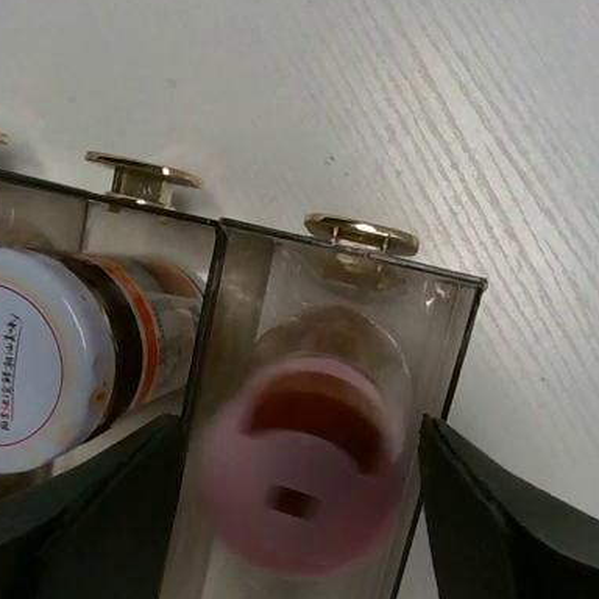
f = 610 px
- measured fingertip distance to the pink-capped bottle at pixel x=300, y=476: 14 millimetres
